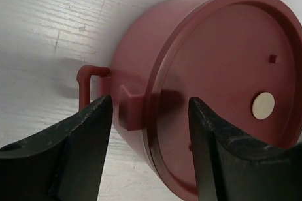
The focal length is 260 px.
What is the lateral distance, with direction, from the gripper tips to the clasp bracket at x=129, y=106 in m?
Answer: left: 0.01
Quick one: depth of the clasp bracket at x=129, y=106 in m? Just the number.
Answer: 0.14
